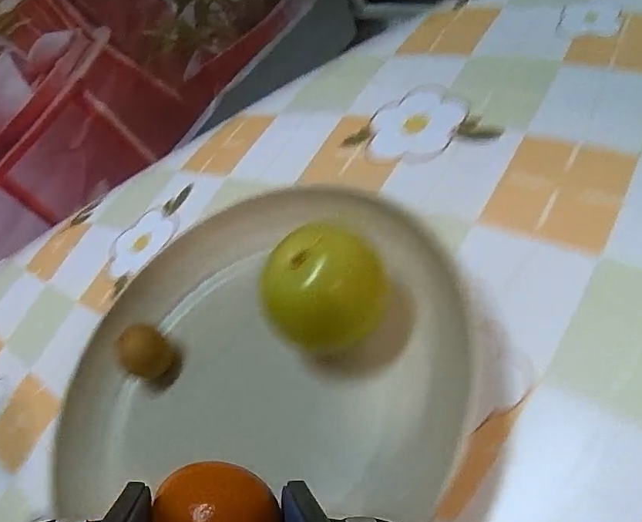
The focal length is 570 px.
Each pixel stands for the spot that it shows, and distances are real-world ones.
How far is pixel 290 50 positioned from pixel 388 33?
80.7 centimetres

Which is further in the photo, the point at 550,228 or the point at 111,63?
the point at 111,63

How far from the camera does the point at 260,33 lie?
3.458 ft

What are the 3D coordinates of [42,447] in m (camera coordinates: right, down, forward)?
(-0.156, 0.103, 0.284)

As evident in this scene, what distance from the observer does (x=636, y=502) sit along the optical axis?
14.6 centimetres

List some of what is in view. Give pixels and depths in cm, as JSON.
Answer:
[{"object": "yellow-green fruit", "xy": [324, 288], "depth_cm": 19.8}]

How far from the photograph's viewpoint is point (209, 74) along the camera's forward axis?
3.296ft

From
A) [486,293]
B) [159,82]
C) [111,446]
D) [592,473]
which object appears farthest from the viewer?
[159,82]

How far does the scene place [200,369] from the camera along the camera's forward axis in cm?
25.4

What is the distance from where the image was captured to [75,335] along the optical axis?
0.33m

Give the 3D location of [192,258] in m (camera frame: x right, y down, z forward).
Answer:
(-0.063, -0.002, 0.280)

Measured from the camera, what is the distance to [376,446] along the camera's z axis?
194mm

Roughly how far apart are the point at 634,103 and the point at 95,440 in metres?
0.30

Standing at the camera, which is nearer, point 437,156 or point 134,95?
point 437,156

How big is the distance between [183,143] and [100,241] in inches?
26.12

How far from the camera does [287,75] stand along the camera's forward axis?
1.13m

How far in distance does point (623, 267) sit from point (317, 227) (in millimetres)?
116

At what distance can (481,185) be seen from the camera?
0.25 m
